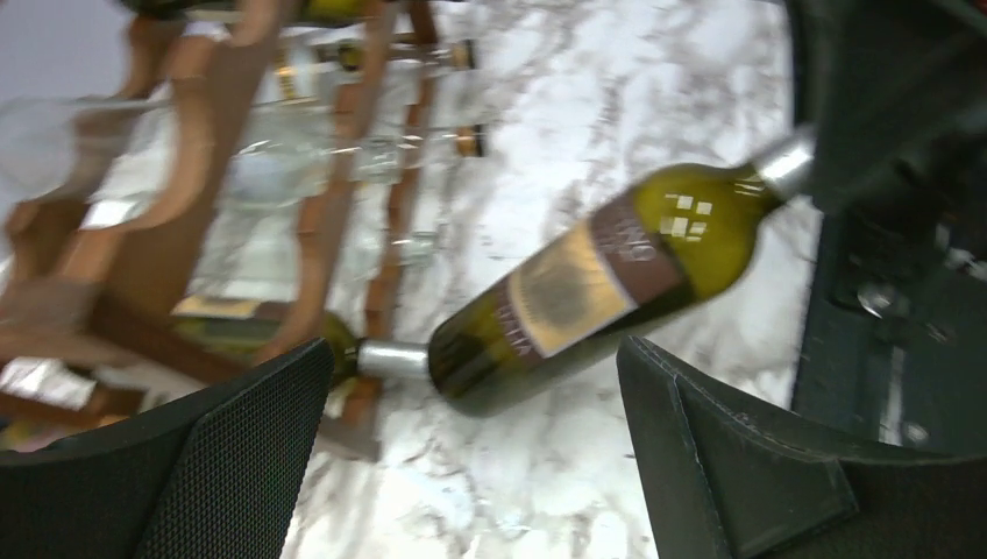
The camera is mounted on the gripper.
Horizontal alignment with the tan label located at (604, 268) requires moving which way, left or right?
right

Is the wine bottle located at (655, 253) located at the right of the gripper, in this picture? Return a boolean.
true

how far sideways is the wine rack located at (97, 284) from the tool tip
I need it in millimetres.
left: 114

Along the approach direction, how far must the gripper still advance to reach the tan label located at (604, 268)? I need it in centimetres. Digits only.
8.6

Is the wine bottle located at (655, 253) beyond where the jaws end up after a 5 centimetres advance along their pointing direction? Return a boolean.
true

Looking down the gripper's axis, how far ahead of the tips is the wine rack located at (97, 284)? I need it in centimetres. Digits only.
1.6

